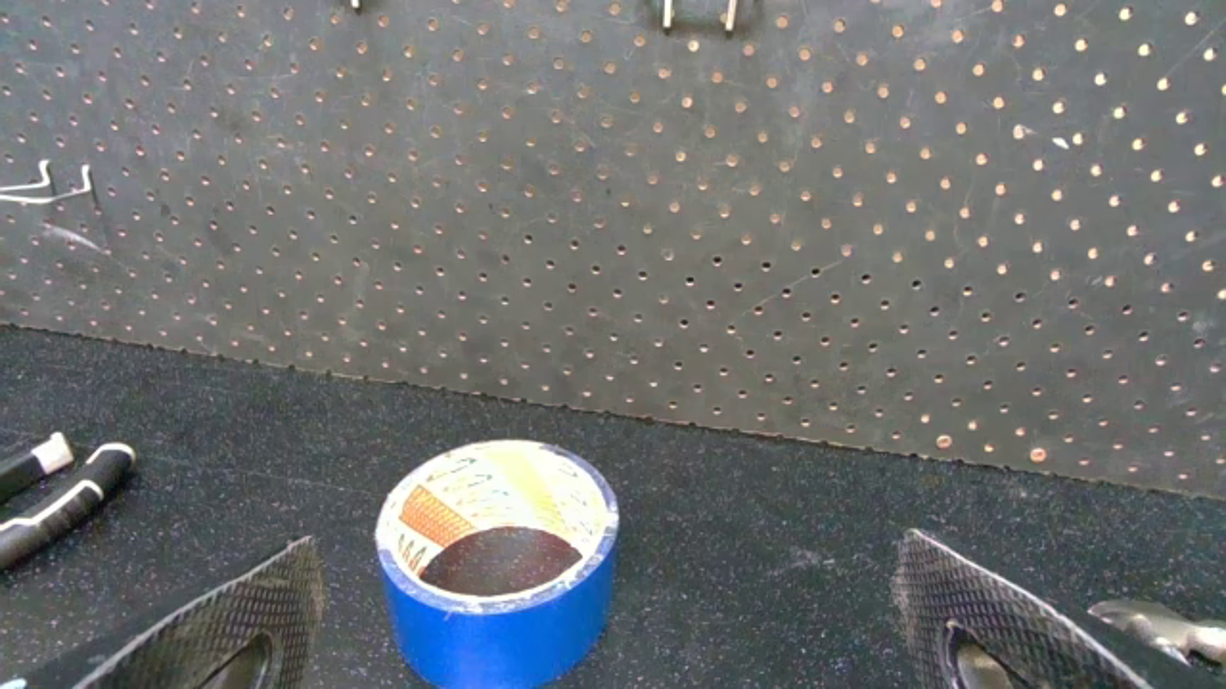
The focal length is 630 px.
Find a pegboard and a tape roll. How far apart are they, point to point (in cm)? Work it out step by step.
Pegboard: at (836, 226), depth ≈ 30.6 cm
Tape roll: at (495, 533), depth ≈ 29.1 cm
Gap across the image ≈ 21.9 cm
Depth gap = 30.6 - 29.1 = 1.5 cm
Straight-line distance = √(gap across the image² + depth gap²) = √(21.9² + 1.5²) = 22.0 cm
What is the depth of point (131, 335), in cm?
42.4
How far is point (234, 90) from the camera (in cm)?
33.9
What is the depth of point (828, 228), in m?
0.31
